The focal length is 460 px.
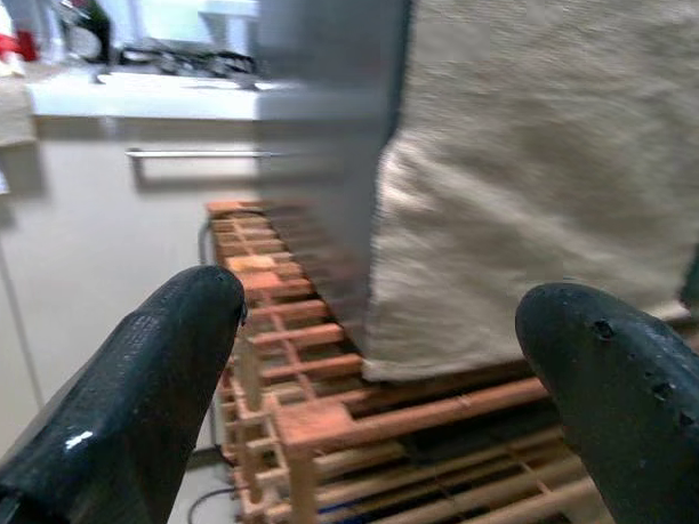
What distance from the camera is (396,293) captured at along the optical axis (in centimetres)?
31.2

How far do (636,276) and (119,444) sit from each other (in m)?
0.437

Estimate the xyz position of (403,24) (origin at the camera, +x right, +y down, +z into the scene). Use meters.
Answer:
(0.032, -0.140, 0.268)

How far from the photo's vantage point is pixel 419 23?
25.5 cm

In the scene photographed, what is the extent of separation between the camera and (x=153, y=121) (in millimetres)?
631

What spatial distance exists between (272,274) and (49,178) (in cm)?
35.3

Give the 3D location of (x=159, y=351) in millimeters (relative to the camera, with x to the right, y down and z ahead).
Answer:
(-28, 13, 67)

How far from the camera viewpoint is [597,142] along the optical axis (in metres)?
0.314

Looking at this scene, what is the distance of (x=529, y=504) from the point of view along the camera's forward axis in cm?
49.6

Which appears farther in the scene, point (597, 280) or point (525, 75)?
point (597, 280)

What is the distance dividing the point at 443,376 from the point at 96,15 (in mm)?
960

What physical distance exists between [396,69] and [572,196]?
15.6 centimetres

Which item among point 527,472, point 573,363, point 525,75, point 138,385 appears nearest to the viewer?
point 138,385

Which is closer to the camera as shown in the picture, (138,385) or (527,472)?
(138,385)

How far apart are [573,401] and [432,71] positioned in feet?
0.746

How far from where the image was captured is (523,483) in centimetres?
51.6

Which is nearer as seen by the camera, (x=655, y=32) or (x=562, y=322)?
(x=562, y=322)

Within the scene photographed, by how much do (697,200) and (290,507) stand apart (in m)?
0.409

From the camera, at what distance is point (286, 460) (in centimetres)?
31.9

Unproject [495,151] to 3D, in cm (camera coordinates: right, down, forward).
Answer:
(9.3, -7.1, 29.4)

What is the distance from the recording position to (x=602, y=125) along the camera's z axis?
309mm

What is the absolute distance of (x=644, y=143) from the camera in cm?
32.9

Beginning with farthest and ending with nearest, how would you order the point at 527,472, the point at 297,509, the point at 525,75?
1. the point at 527,472
2. the point at 297,509
3. the point at 525,75
